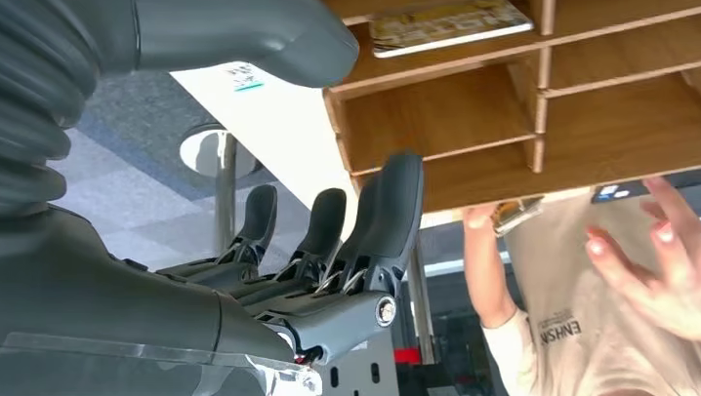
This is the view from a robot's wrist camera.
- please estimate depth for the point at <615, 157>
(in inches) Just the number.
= 9.0
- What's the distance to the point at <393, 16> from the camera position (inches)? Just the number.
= 6.6
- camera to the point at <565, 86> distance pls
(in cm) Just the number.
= 19.6
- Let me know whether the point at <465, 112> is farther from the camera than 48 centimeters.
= no
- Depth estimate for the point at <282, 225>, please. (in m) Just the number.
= 2.163
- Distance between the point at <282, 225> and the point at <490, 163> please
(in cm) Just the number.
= 196.9
